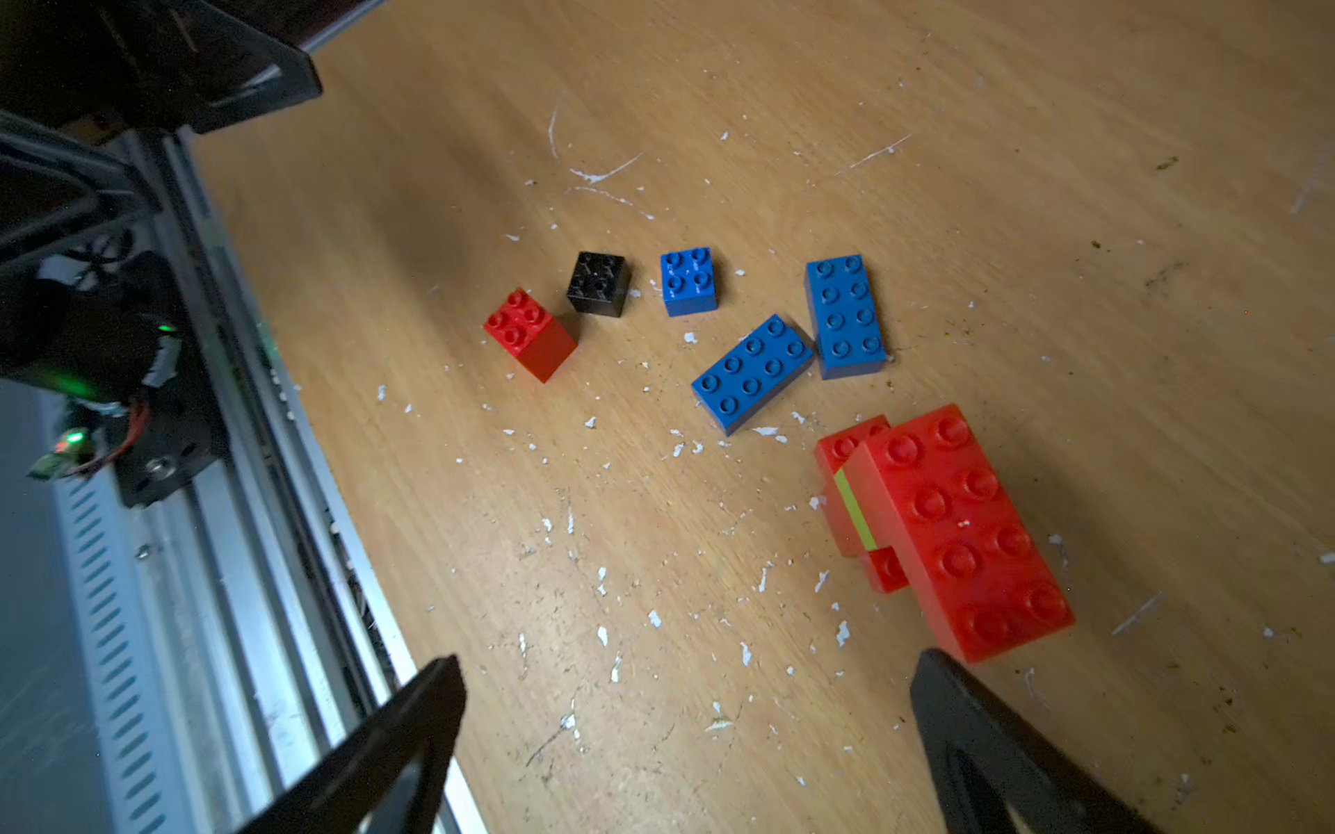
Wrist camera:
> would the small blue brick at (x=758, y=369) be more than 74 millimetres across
no
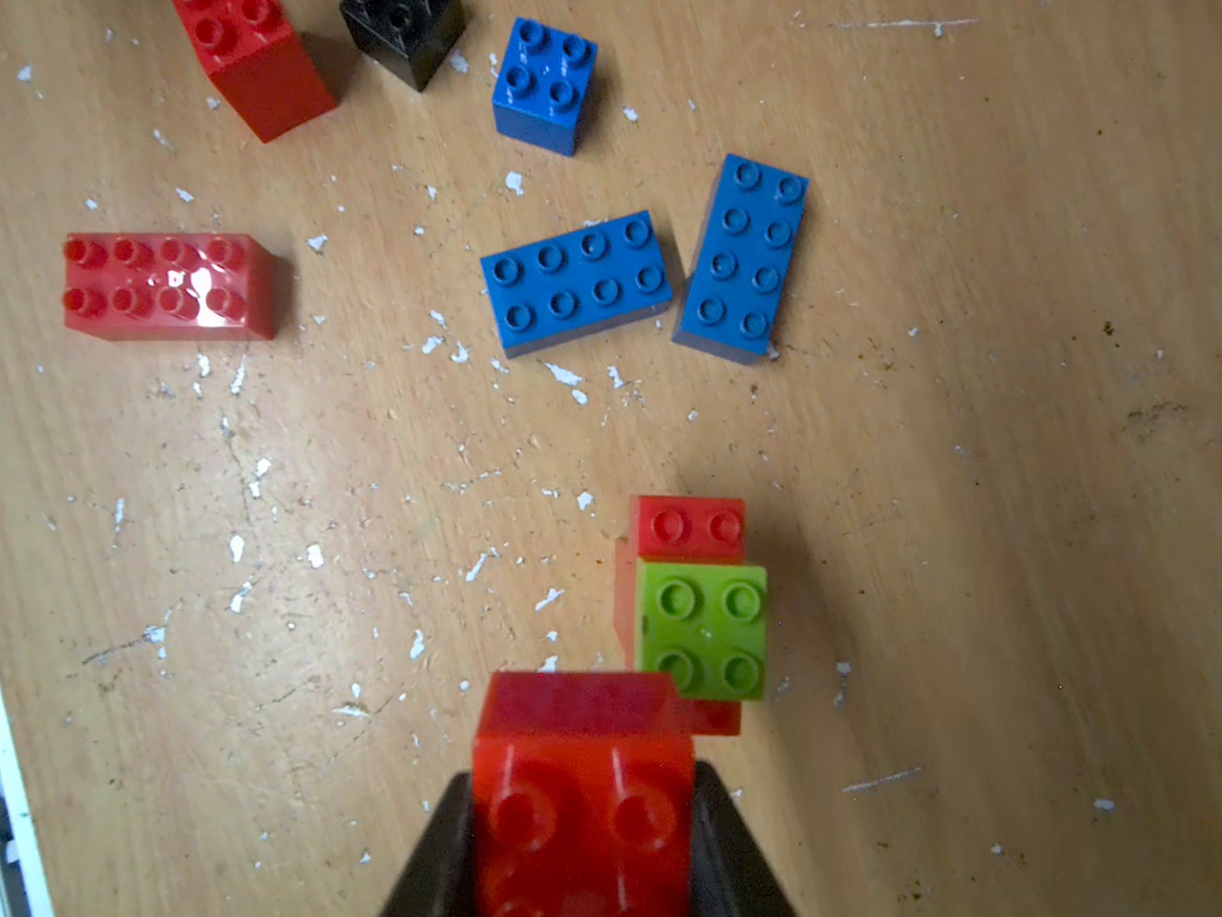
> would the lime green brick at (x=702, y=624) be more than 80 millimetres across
no
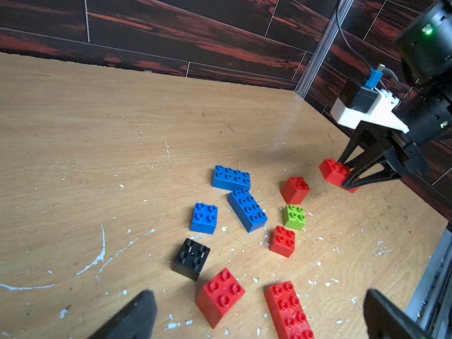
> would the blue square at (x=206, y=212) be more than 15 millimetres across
yes
